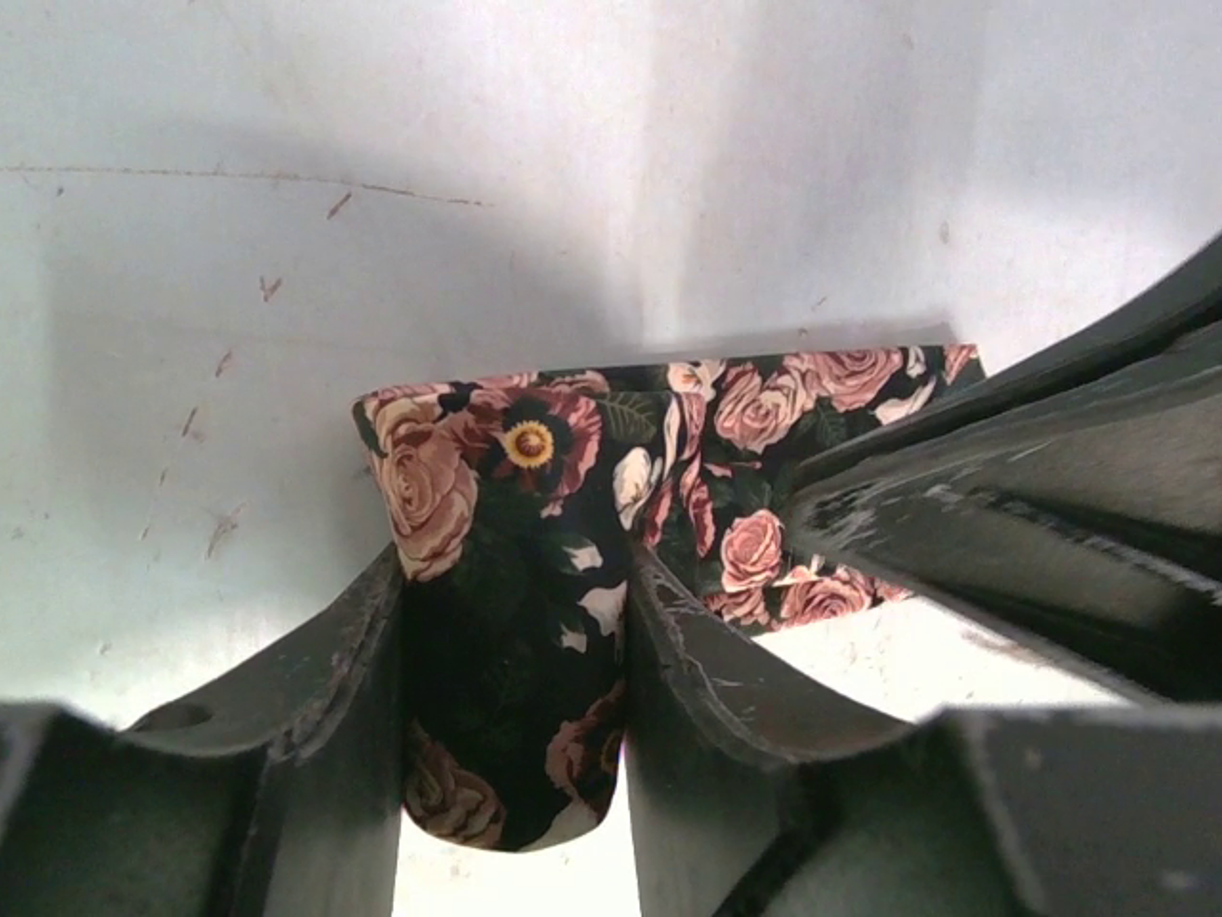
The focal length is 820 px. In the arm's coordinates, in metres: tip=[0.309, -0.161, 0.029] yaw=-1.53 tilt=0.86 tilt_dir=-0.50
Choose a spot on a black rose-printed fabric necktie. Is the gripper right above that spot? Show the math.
Black rose-printed fabric necktie: pixel (537, 467)
Going straight down, the gripper lands at: (461, 529)
Error right in the picture ~ -0.017 m, after correcting for the viewing angle (in raw pixels, the point is right of the landing spot)
Error up in the picture ~ 0.024 m
Picture right, in the arm's axes = (cos(yaw), sin(yaw)) = (cos(-1.53), sin(-1.53)) = (0.041, -0.999)
Picture up, in the arm's axes = (-sin(yaw), cos(yaw)) = (0.999, 0.041)
Move = error right * picture right + error up * picture up = -0.017 * (0.041, -0.999) + 0.024 * (0.999, 0.041) = (0.023, 0.018) m
Goal = tip + move = (0.309, -0.161) + (0.023, 0.018) = (0.332, -0.143) m
Distance to move = sqrt(0.023**2 + 0.018**2) = 0.029 m
Lined up (within 0.02 m)? 0.029 >= 0.02, so no
